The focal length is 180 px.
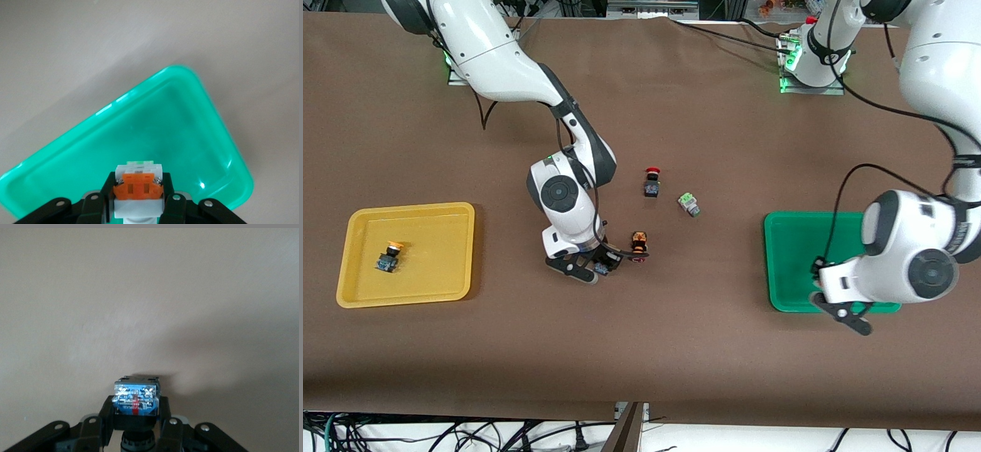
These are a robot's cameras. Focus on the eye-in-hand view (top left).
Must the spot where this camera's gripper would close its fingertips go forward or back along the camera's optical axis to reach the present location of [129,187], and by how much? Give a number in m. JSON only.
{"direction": "back", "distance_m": 0.038}

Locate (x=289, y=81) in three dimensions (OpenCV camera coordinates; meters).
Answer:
(0.225, -0.053, 0.291)

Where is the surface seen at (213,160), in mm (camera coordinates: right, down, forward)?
(107, 81, 311)

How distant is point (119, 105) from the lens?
9.72 inches

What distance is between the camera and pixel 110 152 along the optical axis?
0.29 metres

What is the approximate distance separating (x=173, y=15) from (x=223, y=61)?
0.10 meters

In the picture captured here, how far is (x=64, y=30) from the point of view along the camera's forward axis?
244 millimetres

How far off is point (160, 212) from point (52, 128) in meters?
0.22

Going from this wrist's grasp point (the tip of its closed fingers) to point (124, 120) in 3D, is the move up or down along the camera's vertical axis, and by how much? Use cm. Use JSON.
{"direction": "up", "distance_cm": 5.2}

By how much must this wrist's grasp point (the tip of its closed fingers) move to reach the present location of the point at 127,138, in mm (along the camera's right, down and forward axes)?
(-27, -24, 123)

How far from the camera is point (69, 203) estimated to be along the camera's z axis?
4.38 inches

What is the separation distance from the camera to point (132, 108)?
27.6cm

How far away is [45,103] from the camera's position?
10.38 inches

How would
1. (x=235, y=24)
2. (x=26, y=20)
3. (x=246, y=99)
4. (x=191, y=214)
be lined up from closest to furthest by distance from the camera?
(x=191, y=214)
(x=26, y=20)
(x=235, y=24)
(x=246, y=99)

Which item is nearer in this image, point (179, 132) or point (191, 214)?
point (191, 214)

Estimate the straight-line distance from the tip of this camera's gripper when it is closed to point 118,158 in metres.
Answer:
0.14

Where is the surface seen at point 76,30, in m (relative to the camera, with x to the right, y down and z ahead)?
(-0.101, -0.115, 0.245)

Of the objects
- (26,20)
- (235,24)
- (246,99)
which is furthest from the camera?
(246,99)

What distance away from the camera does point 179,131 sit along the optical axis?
0.959 feet

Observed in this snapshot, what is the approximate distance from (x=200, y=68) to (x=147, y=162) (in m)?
0.17

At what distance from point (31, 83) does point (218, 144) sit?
0.29 meters

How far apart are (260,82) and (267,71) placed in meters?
0.02

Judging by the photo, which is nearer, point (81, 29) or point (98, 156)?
point (81, 29)

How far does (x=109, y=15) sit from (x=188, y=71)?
0.13 meters

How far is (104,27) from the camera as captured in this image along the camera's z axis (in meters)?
0.25

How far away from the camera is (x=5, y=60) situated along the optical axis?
0.25m
